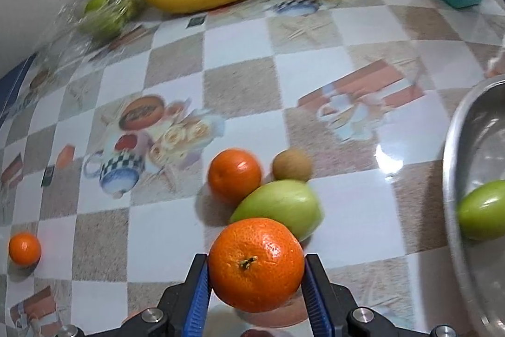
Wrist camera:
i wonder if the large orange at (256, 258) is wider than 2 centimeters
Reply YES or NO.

YES.

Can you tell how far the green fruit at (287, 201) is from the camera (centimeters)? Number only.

15.6

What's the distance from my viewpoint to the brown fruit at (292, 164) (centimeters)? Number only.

17.7

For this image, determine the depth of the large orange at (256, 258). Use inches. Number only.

4.1

